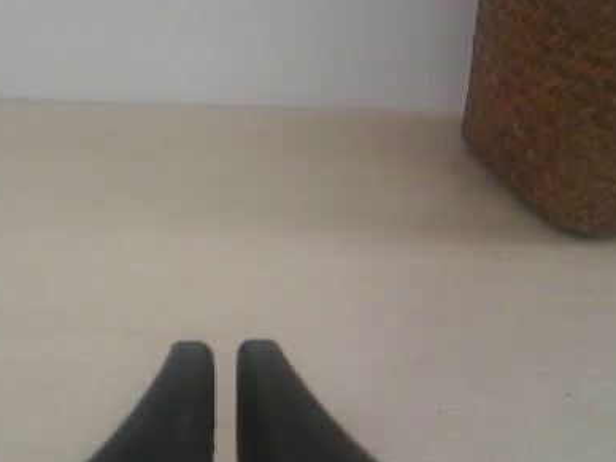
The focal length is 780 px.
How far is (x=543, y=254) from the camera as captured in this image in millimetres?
517

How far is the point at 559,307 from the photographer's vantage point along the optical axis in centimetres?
47.2

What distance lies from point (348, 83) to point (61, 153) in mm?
241

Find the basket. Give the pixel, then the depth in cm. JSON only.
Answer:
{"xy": [613, 43], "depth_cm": 44.2}

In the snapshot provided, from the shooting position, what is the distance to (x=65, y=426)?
356 millimetres

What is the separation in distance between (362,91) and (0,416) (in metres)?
0.409

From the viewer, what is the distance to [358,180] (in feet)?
1.897

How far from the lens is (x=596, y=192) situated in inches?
19.31

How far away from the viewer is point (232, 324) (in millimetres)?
430

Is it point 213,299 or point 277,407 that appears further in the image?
point 213,299

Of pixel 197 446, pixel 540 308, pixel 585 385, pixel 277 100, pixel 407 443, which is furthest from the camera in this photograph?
pixel 277 100

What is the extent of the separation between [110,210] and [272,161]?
0.452 ft

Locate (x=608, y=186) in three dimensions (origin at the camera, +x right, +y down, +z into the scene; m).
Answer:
(0.176, -0.027, 0.485)

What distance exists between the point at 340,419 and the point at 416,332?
8.3cm

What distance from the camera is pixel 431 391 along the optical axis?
40.2 centimetres

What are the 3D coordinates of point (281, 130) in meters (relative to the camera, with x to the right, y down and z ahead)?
(-0.021, -0.082, 0.639)

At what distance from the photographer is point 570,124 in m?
0.478

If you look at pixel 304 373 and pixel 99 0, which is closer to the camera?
pixel 304 373
